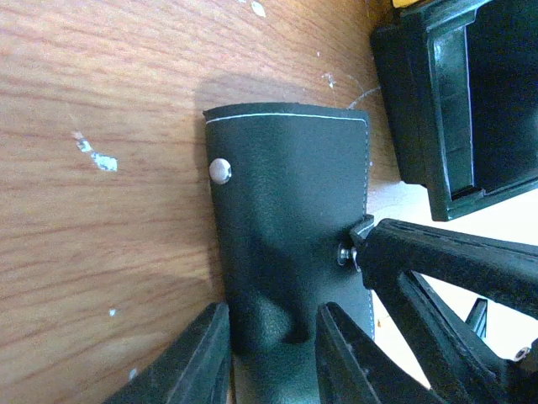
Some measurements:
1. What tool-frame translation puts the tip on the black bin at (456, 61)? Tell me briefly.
Looks like 0.084 meters right, 0.068 meters up and 0.089 meters forward.
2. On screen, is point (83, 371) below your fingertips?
Yes.
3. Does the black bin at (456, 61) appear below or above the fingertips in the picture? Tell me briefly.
The black bin at (456, 61) appears above the fingertips in the picture.
